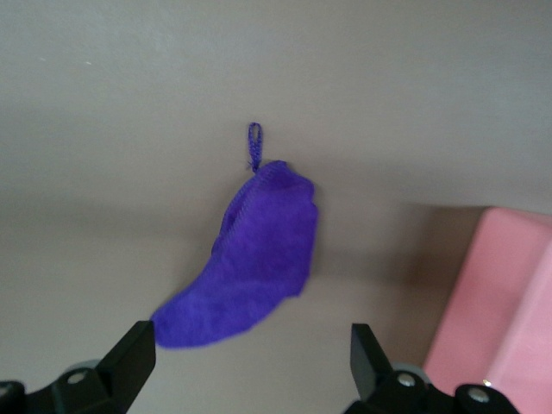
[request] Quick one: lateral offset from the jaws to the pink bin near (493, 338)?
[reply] Right: 0.198 meters
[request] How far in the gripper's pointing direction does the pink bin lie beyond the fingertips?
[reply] 0.113 meters
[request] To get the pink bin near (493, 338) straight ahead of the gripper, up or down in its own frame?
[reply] Down
